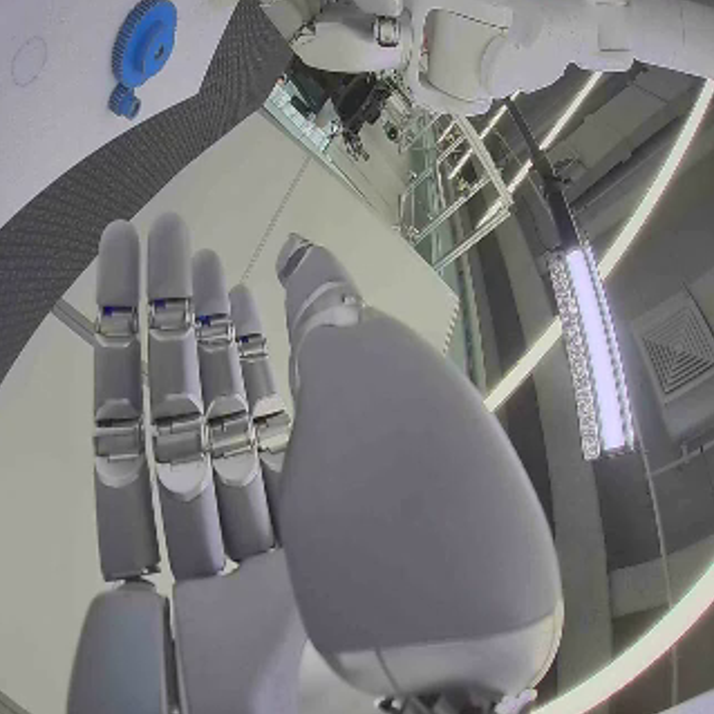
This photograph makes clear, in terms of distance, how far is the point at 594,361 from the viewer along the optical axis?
50.4 centimetres

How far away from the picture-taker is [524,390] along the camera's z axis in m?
1.948

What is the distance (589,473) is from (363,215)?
1691 mm

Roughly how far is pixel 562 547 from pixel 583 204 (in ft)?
7.092

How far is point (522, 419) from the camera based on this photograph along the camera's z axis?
1.897m

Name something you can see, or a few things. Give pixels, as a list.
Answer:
- gear (144, 41)

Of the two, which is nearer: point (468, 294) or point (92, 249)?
point (92, 249)

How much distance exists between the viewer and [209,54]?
245 mm

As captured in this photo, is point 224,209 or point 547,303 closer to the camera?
point 224,209

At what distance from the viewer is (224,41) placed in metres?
0.256

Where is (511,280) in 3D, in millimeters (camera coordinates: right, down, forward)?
(1277, -499, 2300)

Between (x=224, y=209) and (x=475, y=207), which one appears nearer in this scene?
(x=224, y=209)

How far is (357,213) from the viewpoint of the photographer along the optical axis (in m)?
1.080

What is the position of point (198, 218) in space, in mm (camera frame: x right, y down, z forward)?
(-476, -342, 800)

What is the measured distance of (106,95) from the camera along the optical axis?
0.141 meters

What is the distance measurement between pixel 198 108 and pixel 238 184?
58.7 cm

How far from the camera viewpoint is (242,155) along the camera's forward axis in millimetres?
858

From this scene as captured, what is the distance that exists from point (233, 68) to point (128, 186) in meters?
0.205
